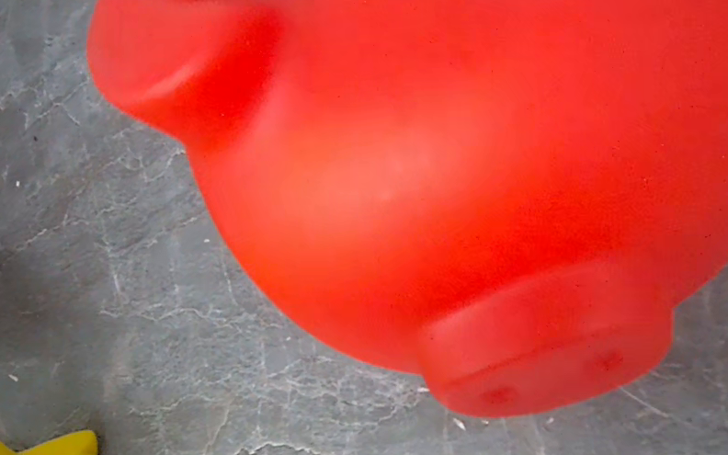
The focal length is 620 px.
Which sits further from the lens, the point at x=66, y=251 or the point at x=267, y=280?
the point at x=66, y=251
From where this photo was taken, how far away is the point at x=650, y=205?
~7.4 cm
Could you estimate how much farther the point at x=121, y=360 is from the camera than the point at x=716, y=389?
~9.9 cm
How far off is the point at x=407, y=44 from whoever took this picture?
~7.4 cm
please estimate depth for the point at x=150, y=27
~8.5 cm
